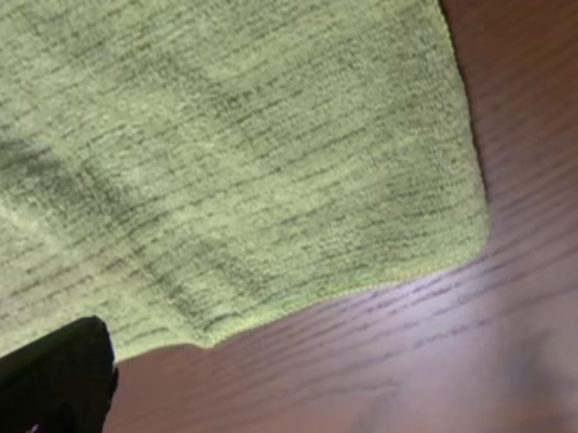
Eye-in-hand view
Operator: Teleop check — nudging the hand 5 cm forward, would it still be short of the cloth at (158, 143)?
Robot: Yes
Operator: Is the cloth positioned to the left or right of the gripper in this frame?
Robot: Left
